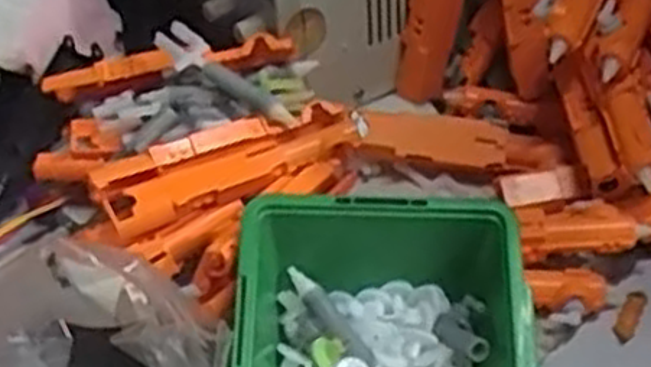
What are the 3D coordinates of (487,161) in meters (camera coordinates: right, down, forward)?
(0.079, -0.011, 0.493)

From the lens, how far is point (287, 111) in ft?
1.503

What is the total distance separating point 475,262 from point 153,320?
13.7 centimetres

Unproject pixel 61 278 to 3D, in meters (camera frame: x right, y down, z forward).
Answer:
(-0.096, 0.035, 0.370)

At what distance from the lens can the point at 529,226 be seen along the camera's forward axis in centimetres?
44.3

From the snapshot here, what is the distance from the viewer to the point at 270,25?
1.570 ft

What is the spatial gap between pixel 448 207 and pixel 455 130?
0.332ft

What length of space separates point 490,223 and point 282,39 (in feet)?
0.447

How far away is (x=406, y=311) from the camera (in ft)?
1.380

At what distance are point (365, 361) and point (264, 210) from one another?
73mm

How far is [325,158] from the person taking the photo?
1.508 ft

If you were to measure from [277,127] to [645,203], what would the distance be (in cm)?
16.9

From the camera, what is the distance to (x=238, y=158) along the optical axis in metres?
0.447

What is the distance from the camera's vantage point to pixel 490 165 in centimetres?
49.2

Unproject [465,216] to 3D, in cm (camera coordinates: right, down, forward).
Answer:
(5.6, 1.3, 40.4)

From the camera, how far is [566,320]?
43.5 centimetres

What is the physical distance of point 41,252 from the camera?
14.56 inches

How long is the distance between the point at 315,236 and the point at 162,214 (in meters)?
0.068
